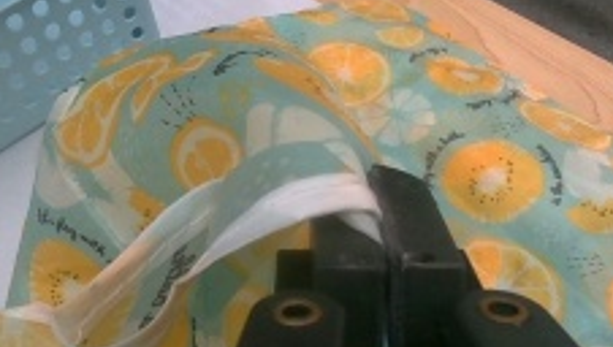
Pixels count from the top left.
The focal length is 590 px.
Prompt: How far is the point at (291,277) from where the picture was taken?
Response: approximately 9 cm

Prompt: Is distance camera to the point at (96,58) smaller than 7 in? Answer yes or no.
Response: no

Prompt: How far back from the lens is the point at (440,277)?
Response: approximately 8 cm

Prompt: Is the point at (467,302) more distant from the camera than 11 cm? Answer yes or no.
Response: no

